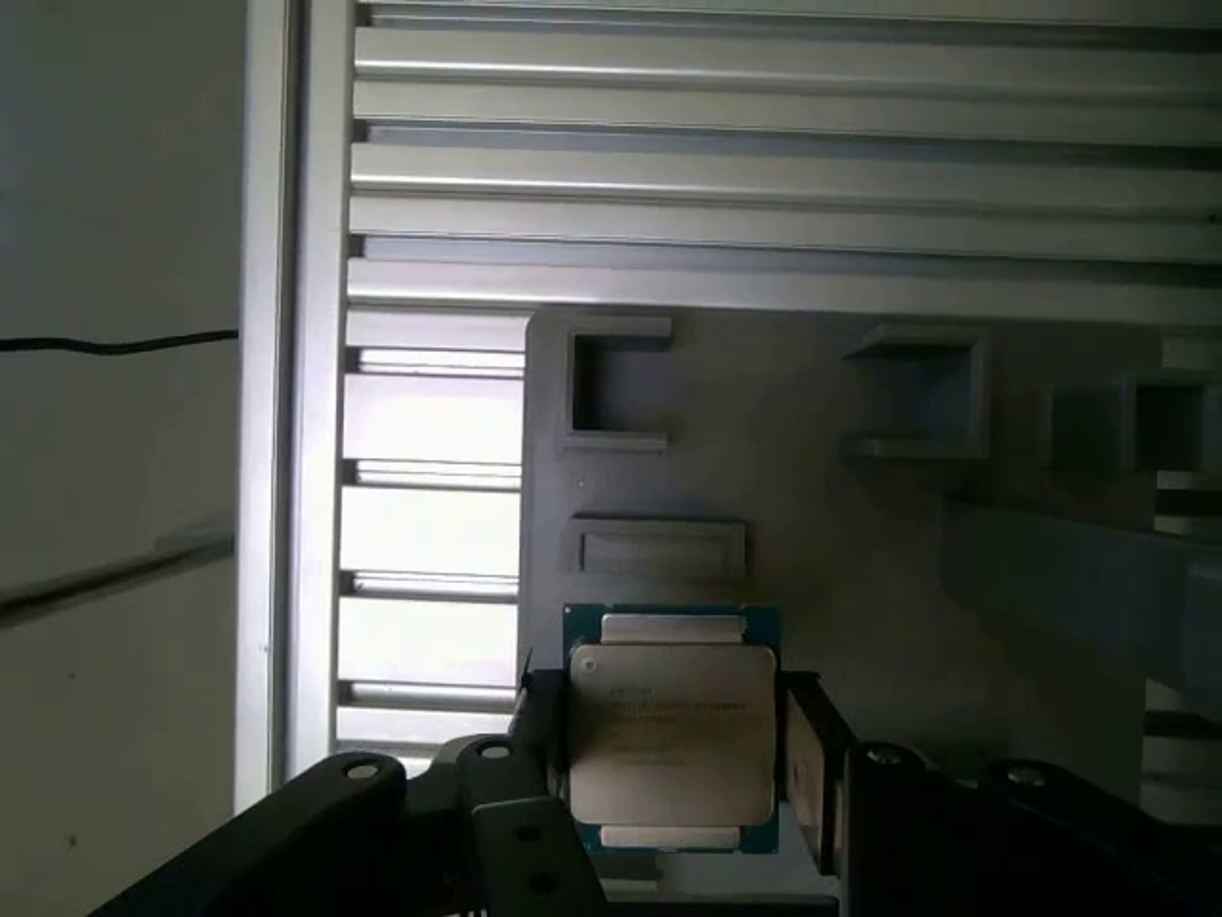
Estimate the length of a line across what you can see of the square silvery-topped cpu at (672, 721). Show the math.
Physical span ≈ 5.0 cm
Edge pixels: (672, 608), (672, 849)
Span in the image = 849 − 608 = 241 px
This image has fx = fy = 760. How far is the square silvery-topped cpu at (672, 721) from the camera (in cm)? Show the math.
Distance from the camera = focal length × physical span / span in the image = 760 × 5.0 / 241 = 15.8 cm
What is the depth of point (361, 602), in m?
0.268
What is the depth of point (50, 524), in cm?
110.4
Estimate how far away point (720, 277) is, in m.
0.260
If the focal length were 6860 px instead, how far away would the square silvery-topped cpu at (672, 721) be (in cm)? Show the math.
Distance from the camera = focal length × physical span / span in the image = 6860 × 5.0 / 241 = 142.3 cm
